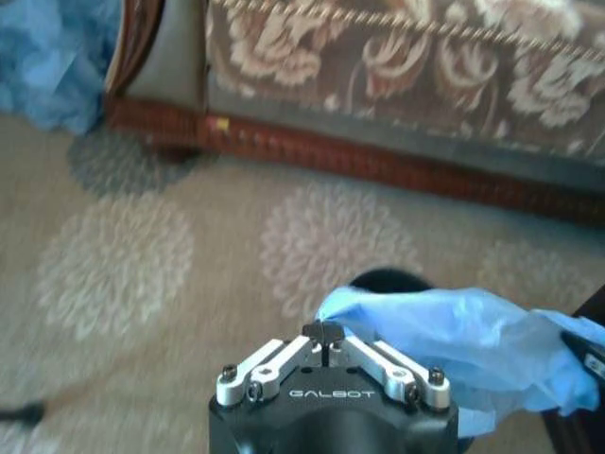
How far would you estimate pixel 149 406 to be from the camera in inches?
22.05

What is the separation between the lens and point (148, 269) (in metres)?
0.71

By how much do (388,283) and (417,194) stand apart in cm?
59.3

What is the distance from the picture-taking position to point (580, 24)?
654mm

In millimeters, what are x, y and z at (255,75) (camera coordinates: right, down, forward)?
(-109, -248, 656)

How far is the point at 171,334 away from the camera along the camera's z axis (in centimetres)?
64.0

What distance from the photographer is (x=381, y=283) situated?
50.0 cm

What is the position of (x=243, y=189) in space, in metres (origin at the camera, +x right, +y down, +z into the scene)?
(-0.188, -0.090, 0.912)

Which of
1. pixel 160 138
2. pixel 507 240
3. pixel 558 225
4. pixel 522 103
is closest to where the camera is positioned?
pixel 522 103

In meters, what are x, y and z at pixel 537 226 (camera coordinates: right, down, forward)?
(0.780, -0.010, 1.037)

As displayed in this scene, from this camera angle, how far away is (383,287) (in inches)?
19.80

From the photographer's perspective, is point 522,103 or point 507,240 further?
point 507,240

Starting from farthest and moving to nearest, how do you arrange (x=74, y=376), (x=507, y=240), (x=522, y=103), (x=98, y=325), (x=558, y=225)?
(x=558, y=225) > (x=507, y=240) > (x=522, y=103) > (x=98, y=325) > (x=74, y=376)

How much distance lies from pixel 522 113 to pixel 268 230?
0.64 m

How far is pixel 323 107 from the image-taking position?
2.285ft

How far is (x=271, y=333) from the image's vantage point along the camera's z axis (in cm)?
68.4

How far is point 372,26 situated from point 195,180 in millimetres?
577

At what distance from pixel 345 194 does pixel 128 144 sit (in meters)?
0.68

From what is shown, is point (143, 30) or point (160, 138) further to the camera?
point (160, 138)

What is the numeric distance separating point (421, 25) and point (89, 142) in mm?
937

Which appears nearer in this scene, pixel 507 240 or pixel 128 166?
pixel 128 166

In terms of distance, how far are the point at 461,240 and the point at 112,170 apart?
104.1 cm

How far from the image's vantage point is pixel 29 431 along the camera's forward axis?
20.10 inches
